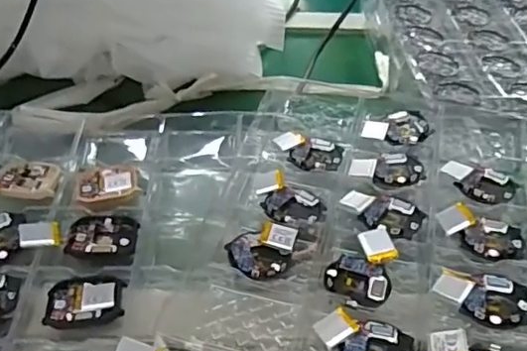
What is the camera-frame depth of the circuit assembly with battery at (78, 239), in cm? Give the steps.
Edge pixels: (18, 234), (137, 240)
Actual size across the view ≈ 8.8 cm
Size in the image = √((137 − 18)² + (240 − 234)²) = 119 px
Focal length ≈ 550 px
Depth = focal length × actual size ÷ size in the image = 550 × 8.8 ÷ 119 = 40.7 cm
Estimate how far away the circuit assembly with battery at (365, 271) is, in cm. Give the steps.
Edge pixels: (377, 227), (377, 306)
Actual size across the view ≈ 5.3 cm
Size in the image = 306 − 227 = 79 px
Depth = focal length × actual size ÷ size in the image = 550 × 5.3 ÷ 79 = 36.9 cm
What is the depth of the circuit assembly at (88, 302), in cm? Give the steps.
Edge pixels: (45, 305), (122, 299)
Actual size across the view ≈ 5.2 cm
Size in the image = √((122 − 45)² + (305 − 299)²) = 77 px
Depth = focal length × actual size ÷ size in the image = 550 × 5.2 ÷ 77 = 37.1 cm
